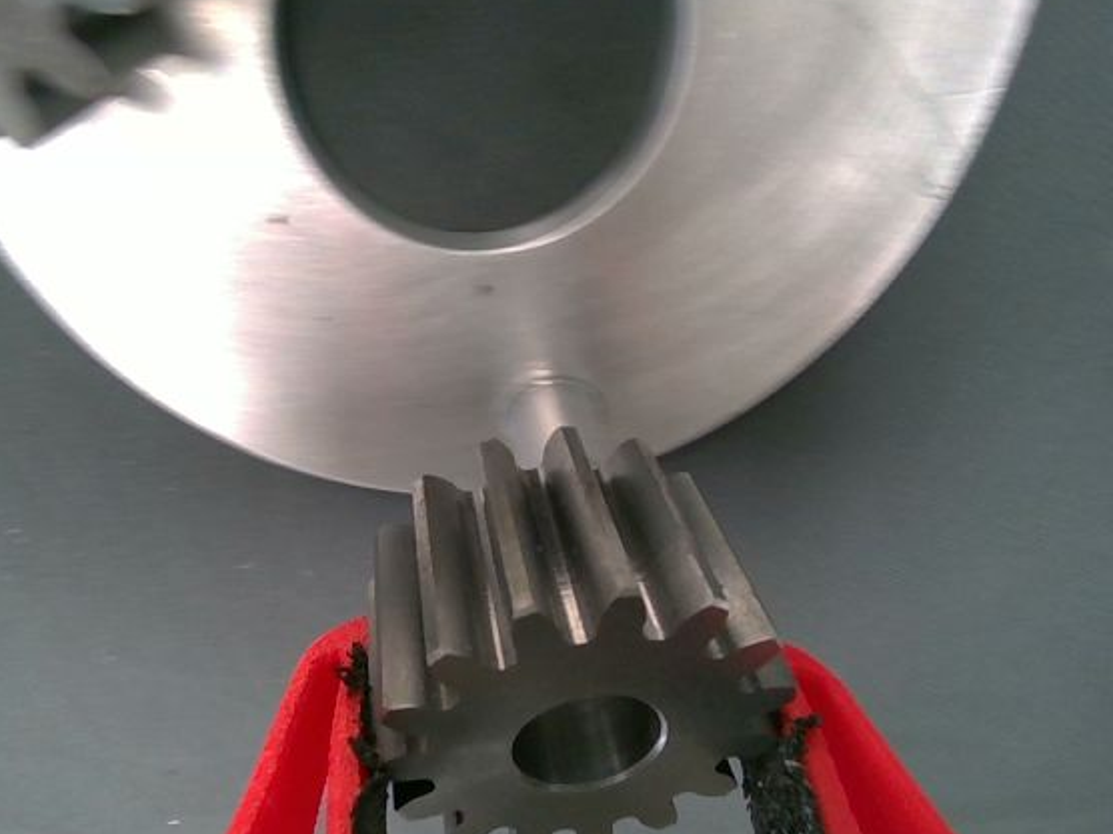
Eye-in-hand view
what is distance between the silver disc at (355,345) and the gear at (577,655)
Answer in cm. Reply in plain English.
A string stretched from the silver disc at (355,345) to the gear at (577,655) would measure 6.2 cm.
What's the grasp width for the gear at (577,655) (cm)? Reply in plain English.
A grasp on the gear at (577,655) requires a jaw opening of about 3.6 cm.
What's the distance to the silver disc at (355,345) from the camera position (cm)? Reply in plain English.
The distance between the lens and the silver disc at (355,345) is 11.3 cm.
